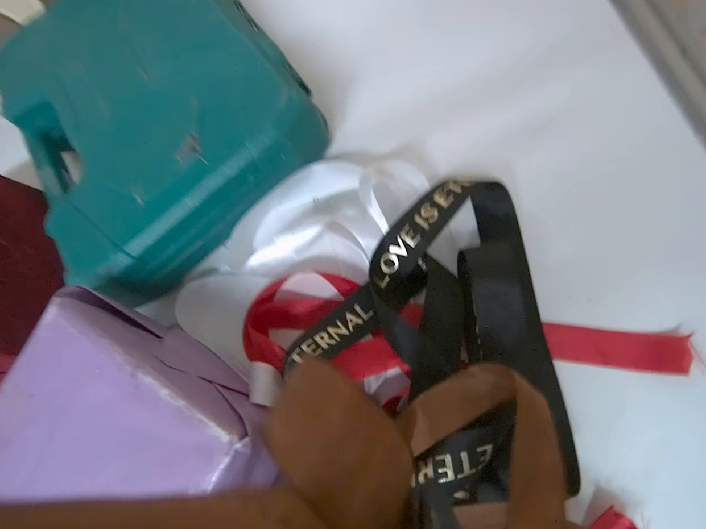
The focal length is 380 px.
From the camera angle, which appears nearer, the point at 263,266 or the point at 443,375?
the point at 443,375

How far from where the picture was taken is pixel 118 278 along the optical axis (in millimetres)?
261

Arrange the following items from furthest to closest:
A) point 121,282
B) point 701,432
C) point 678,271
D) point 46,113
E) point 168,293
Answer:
1. point 46,113
2. point 168,293
3. point 121,282
4. point 678,271
5. point 701,432

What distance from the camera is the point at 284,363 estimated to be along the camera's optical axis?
22.0cm

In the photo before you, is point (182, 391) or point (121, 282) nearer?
point (182, 391)

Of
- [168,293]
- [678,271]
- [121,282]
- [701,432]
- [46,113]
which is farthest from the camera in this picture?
[46,113]

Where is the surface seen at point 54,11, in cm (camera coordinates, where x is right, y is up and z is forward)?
(-24.1, 19.1, 34.0)

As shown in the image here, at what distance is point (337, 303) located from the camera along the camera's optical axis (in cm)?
24.7

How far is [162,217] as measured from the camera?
254mm

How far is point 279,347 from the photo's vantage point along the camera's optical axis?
0.237 metres

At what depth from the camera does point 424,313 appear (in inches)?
8.01

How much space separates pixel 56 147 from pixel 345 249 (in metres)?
0.263

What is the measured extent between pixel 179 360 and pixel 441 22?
0.289m

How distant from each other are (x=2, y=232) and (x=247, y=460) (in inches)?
9.77

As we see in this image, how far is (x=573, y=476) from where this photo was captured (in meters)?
0.178

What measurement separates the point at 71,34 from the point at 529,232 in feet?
1.220

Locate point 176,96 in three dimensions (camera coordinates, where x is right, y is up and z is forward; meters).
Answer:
(-0.117, 0.104, 0.272)

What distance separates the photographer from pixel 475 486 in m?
0.167

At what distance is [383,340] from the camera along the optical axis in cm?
21.6

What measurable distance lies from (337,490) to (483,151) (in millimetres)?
225

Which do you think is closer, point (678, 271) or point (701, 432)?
point (701, 432)

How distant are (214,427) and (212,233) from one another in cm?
14.0

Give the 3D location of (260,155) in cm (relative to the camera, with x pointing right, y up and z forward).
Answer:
(-5.7, 6.4, 25.1)
